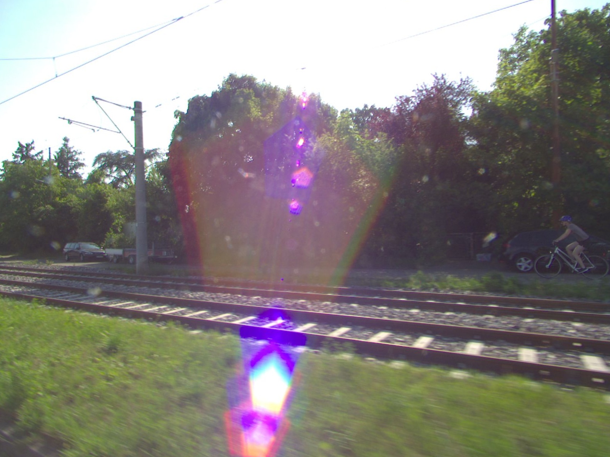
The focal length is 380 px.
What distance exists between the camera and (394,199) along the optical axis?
18740mm

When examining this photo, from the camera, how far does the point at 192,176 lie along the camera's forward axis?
79.6 ft

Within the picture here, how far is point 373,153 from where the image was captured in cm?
1802

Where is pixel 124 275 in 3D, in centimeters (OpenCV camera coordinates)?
(-746, 186, 1517)

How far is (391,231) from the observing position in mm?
17605

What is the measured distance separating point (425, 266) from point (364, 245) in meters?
2.89

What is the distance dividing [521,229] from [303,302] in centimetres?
1205

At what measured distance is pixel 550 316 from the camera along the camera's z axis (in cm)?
669

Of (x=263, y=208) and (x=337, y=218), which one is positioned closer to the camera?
(x=337, y=218)

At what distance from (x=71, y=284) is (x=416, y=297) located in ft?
36.0

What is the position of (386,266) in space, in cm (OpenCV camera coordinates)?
(365, 165, 1723)

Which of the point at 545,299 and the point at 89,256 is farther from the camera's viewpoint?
the point at 89,256

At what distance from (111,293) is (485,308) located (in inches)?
354

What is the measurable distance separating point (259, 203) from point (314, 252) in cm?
433

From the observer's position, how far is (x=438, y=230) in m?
17.7

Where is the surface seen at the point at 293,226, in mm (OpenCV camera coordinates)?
(-601, -116, 19488)

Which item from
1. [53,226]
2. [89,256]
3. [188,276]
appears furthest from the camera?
[53,226]

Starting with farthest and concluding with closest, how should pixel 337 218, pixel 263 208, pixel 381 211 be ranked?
pixel 263 208 > pixel 337 218 > pixel 381 211

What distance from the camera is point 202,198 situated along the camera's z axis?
73.9 ft

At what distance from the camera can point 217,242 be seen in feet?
84.6

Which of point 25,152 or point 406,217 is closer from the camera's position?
point 406,217

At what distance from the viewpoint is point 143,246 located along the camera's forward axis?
638 inches

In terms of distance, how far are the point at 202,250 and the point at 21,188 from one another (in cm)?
2991
